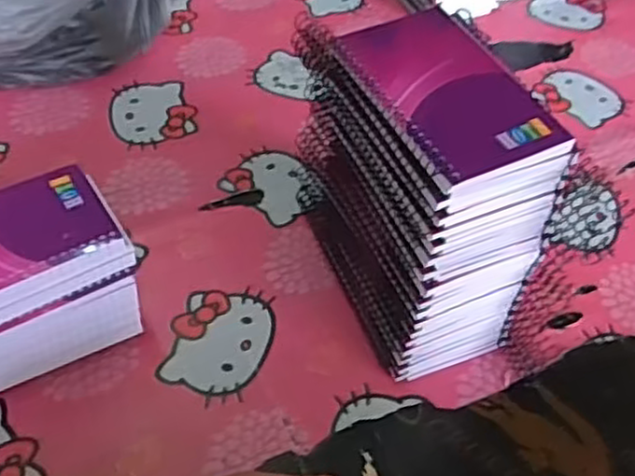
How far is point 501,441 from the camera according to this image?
0.482 metres

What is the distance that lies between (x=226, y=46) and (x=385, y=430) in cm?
42.8

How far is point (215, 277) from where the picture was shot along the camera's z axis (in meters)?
0.557

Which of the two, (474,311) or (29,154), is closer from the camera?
(474,311)

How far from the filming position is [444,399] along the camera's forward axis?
50.0cm

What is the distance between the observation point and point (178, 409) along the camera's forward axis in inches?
19.30

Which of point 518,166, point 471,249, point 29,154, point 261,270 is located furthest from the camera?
point 29,154

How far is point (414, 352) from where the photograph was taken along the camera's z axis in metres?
0.475

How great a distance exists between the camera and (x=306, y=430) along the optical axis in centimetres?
48.1

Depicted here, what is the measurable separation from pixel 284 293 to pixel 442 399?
0.140 metres

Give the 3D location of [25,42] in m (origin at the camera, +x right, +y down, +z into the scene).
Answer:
(-0.254, -0.171, 0.650)

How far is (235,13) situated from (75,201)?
360mm

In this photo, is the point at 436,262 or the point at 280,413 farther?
the point at 280,413

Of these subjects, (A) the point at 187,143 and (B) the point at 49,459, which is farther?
(A) the point at 187,143

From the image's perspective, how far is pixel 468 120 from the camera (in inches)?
15.16

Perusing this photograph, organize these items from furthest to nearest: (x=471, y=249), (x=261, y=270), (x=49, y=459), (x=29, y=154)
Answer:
(x=29, y=154)
(x=261, y=270)
(x=49, y=459)
(x=471, y=249)

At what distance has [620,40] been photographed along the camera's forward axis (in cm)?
77.2

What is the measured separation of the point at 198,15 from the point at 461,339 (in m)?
0.465

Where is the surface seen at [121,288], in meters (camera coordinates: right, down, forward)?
(-0.129, 0.034, 0.489)

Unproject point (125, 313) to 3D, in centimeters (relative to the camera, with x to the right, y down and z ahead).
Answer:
(-12.9, 5.1, 49.9)

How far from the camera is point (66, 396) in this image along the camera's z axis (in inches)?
19.48

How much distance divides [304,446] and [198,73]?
390 mm

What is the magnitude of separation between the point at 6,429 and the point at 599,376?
404 mm
